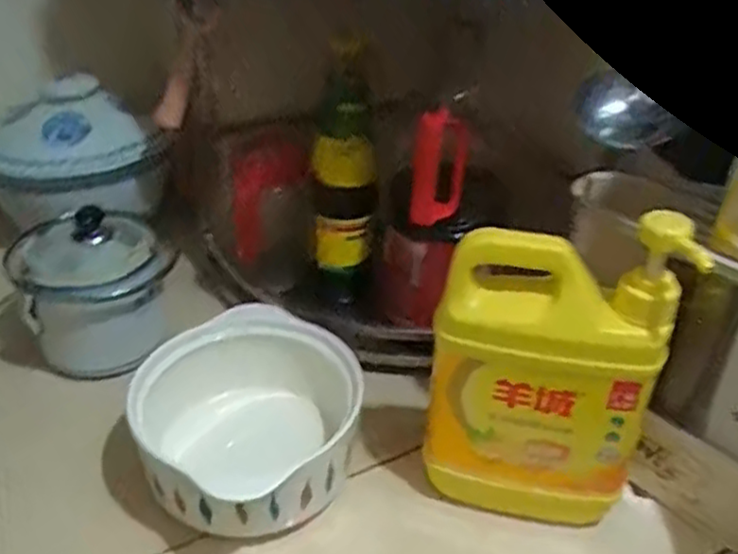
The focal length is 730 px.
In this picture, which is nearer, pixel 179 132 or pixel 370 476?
pixel 370 476

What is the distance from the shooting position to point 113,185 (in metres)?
0.751

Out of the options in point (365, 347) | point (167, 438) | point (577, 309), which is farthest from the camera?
point (365, 347)

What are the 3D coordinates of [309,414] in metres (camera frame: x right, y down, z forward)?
(-0.051, 0.117, 0.620)

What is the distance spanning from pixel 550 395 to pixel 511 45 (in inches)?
11.13

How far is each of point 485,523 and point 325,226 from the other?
0.315 meters

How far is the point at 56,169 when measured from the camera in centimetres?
71.1

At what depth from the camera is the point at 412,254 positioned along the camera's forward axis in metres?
0.651

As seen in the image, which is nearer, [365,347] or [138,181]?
[365,347]

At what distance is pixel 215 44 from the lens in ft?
2.255

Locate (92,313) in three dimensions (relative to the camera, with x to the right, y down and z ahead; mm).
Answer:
(-233, 31, 612)

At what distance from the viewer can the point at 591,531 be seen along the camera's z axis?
1.811 ft

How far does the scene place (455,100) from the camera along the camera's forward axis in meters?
0.583

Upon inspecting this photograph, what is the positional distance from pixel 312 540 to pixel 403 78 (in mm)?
376

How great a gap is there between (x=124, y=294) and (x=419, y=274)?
0.258 metres

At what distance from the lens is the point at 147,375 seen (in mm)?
563

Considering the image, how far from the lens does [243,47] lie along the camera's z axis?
27.94 inches

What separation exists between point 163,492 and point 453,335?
0.222 m

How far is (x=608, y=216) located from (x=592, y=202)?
0.062 ft

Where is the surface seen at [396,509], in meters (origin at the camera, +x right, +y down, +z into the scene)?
(0.021, 0.179, 0.560)

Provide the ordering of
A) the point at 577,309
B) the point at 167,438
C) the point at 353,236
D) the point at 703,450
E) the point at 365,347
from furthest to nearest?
the point at 353,236, the point at 365,347, the point at 167,438, the point at 703,450, the point at 577,309

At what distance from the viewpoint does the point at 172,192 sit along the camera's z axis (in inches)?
31.37

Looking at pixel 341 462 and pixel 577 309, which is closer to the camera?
pixel 577 309
